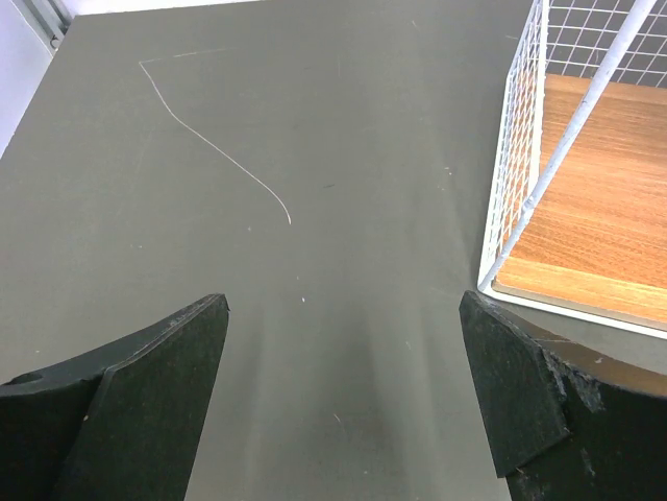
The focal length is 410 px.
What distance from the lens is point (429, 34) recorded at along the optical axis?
14.42 inches

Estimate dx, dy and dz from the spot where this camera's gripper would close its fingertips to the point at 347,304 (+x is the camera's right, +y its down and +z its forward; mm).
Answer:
(4, 12, 88)

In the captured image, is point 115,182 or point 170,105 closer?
point 115,182

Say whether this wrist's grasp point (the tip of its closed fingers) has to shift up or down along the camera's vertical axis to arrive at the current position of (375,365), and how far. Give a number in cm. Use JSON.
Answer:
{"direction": "down", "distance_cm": 4.2}

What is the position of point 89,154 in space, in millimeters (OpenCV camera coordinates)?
(-195, -75, 315)

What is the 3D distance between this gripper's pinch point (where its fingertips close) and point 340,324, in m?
0.085

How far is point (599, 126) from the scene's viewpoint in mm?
279

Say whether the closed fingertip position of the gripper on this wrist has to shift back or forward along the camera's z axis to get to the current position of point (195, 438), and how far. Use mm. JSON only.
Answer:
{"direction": "back", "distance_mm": 29}

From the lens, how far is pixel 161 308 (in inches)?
9.58

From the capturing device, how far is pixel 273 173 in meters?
0.293

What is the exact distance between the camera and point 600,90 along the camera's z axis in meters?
0.152

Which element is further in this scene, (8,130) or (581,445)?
(8,130)

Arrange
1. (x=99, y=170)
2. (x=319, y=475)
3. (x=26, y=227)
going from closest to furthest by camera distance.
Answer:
(x=319, y=475) → (x=26, y=227) → (x=99, y=170)

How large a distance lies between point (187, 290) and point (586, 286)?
0.230 meters

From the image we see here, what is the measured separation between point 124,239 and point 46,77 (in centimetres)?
22.1

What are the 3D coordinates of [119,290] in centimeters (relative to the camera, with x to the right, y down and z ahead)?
(-13.6, 2.5, 25.1)

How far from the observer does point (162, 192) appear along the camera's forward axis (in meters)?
0.291

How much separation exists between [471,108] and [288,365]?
0.236 meters

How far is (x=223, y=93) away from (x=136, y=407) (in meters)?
0.311

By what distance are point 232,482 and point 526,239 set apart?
20.4 centimetres

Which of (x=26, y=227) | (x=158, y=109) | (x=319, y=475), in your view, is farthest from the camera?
(x=158, y=109)

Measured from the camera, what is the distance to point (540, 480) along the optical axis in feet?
0.292

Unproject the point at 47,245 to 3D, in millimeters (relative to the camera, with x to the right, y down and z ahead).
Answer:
(-197, -4, 273)

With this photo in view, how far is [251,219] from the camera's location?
27.3 centimetres

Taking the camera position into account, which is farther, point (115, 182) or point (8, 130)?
point (8, 130)

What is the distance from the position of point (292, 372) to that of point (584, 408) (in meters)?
0.167

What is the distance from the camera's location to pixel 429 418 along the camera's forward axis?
20.4cm
